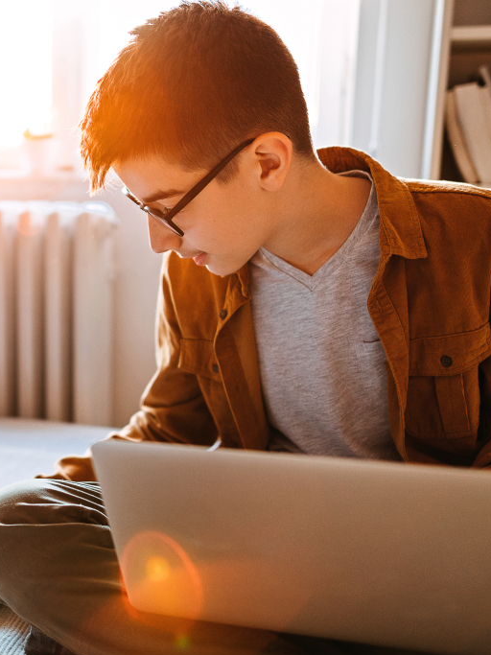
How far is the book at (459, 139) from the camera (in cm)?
137.3
